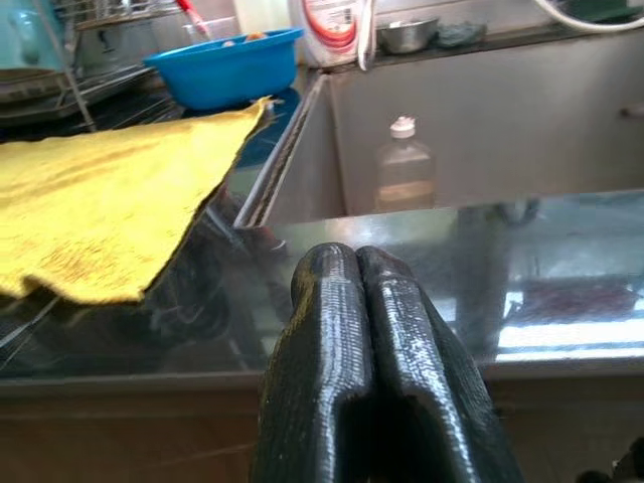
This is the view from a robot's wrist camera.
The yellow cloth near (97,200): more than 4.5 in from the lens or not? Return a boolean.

True

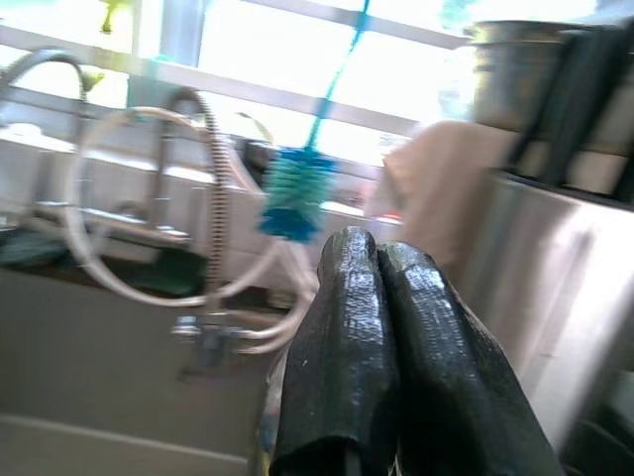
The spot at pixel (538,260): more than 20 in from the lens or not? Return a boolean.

False

